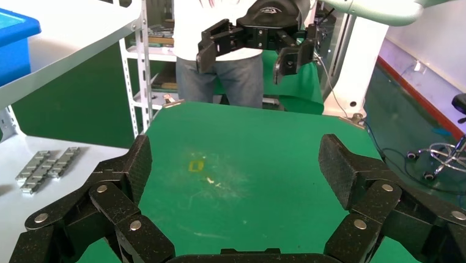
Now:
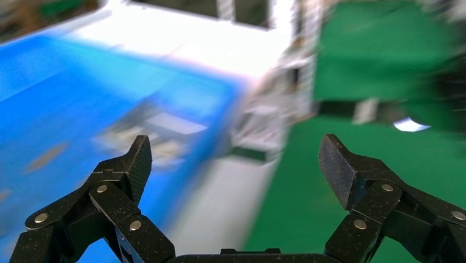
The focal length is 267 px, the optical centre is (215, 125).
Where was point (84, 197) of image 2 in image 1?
on the gripper
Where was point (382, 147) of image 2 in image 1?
[223, 129]
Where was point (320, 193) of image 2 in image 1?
[158, 172]
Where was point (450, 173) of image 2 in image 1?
[272, 145]
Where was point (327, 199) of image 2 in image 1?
[164, 177]
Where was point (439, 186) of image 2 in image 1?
[261, 156]
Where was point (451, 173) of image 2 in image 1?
[272, 145]
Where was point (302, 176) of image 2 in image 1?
hidden
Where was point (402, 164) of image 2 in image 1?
[237, 141]
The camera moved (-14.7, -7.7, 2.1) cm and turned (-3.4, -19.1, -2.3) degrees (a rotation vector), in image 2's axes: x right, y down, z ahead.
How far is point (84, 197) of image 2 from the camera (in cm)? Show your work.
In image 1: it moves with the camera, so can't triangulate
Depth by eye ≈ 10.6 cm
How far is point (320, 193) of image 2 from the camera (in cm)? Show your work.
In image 1: (158, 172)
Lens distortion: small
Corrected for the turn = (158, 172) rotated by (3.4, 19.1, 2.3) degrees = (247, 155)
Parallax in x = 247 − 320 = -73 px
Pixels from centre = 247 − 215 = 32 px
Depth = (focal length × move right − pixels from centre × move ahead) / parallax = (267 × (-14.7) − 32 × 2.1) / (-73) = (-3924.9 − 67.2) / (-73) = -3992.1 / (-73) = 54.7 cm
